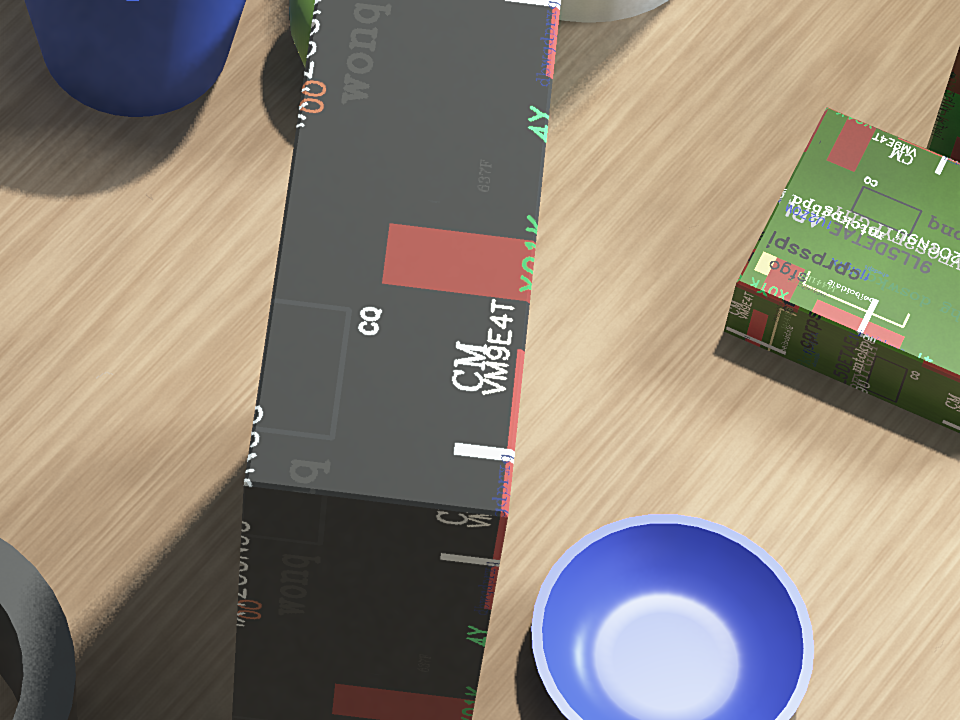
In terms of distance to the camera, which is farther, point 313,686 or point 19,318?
point 19,318

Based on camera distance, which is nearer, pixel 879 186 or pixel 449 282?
pixel 449 282

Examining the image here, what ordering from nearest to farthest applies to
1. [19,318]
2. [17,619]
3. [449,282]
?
[449,282] → [17,619] → [19,318]

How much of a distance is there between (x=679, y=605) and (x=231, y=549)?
0.433ft

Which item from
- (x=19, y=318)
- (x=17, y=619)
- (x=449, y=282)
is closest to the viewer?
(x=449, y=282)

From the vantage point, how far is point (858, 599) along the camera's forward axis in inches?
41.81

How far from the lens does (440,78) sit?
0.790 metres

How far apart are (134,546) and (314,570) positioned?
29.8cm

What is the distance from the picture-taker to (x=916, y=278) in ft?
3.571

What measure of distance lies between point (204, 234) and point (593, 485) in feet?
0.478

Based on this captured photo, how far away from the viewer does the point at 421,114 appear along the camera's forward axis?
0.784 meters

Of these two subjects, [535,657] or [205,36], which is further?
[205,36]

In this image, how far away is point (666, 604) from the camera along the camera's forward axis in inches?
41.39

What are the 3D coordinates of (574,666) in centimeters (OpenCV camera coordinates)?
(2.7, 8.8, 103.6)

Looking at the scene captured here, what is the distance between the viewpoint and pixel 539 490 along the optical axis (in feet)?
3.519

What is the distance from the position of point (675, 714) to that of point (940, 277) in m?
0.162

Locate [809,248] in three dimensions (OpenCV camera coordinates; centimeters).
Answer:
(10.0, -3.4, 109.1)

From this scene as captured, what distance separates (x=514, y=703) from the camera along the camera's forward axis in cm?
103.5

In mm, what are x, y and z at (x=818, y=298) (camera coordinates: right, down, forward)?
(102, -18, 1082)

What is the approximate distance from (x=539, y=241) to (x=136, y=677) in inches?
7.68

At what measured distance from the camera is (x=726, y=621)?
1.050 metres

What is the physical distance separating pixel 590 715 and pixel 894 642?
9.7 cm

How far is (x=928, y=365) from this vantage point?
3.521ft
